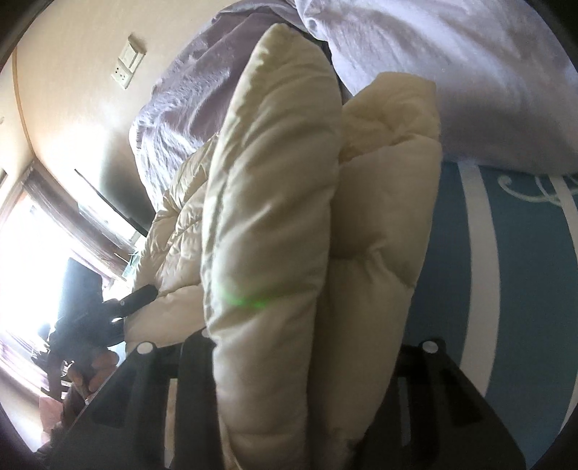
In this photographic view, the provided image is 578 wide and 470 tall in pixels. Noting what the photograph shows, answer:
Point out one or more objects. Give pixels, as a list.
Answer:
- bright window (22,235)

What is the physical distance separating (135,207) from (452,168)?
4.035 ft

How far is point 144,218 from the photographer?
1.001 m

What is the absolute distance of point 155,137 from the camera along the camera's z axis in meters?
0.356

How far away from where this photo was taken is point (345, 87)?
0.210 meters

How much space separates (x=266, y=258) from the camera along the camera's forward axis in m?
0.056

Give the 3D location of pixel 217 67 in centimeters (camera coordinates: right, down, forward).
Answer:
(-10.3, -24.6, 24.1)

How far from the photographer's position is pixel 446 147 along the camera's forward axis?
0.570ft

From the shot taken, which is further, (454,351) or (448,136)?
(448,136)

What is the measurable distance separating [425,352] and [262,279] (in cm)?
7.0

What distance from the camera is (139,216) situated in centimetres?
97.0

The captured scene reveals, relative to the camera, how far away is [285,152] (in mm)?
59

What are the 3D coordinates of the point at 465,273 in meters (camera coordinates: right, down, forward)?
(0.145, 0.030, 0.136)

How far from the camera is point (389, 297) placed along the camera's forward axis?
6.0 cm

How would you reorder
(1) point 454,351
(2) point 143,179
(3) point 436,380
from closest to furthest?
(3) point 436,380 → (1) point 454,351 → (2) point 143,179

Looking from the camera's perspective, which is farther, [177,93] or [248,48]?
[177,93]

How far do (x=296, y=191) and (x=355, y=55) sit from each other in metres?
0.203
